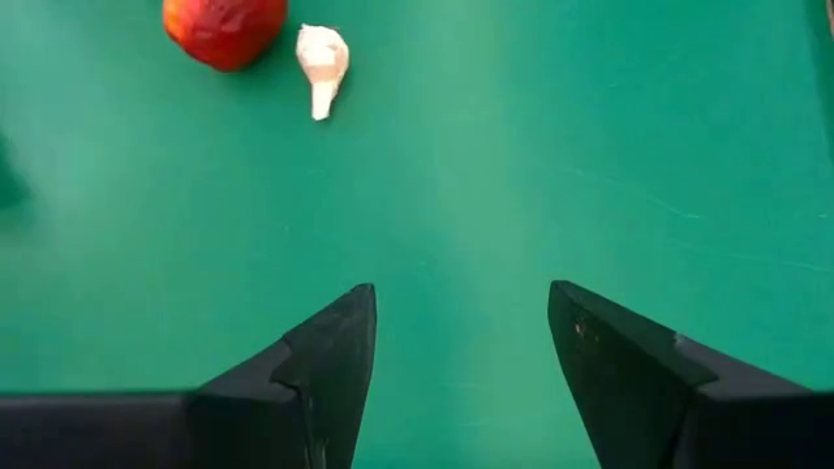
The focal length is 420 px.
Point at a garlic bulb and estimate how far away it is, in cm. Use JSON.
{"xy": [319, 55], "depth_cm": 31.6}
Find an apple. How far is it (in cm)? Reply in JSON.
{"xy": [224, 26], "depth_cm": 29.5}
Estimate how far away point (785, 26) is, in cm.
35.3
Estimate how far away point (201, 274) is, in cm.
33.7
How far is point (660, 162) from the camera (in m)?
0.342
